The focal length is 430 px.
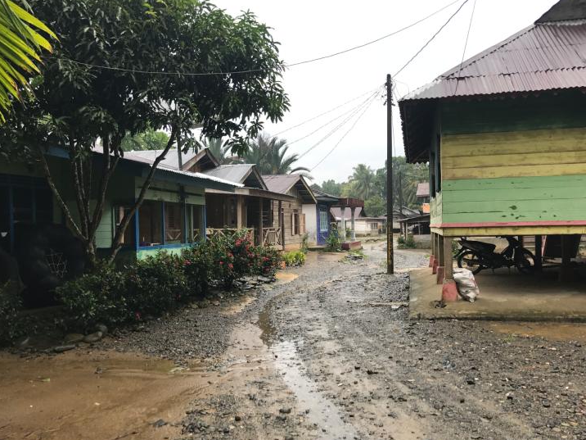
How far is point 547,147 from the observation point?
25.2 ft

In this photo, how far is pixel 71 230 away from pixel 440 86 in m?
7.29

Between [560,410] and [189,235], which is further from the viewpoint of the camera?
[189,235]

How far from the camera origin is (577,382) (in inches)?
169

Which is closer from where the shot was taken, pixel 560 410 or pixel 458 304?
pixel 560 410

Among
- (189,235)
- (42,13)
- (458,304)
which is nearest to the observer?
(42,13)

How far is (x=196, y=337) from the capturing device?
690 cm

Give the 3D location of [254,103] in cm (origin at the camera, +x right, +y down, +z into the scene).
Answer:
(-77, -230, 853)

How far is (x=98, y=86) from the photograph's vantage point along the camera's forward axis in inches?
291

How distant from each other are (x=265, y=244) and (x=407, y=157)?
613cm

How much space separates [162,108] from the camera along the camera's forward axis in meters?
7.67

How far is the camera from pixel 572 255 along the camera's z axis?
41.7 ft

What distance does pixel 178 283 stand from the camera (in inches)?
331

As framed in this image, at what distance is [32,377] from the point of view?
5046 mm

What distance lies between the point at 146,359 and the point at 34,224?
4474 millimetres

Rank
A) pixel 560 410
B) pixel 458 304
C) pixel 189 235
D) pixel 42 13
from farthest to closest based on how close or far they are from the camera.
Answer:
pixel 189 235
pixel 458 304
pixel 42 13
pixel 560 410

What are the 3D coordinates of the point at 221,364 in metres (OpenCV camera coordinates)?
(-0.94, 1.89, 5.61)

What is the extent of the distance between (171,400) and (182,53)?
6018mm

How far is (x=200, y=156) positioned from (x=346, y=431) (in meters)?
19.4

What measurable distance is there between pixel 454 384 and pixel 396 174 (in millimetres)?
68116

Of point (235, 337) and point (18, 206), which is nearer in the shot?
point (235, 337)

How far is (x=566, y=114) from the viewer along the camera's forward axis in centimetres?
763

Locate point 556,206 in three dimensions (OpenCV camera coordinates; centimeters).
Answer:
(472, -23, 761)
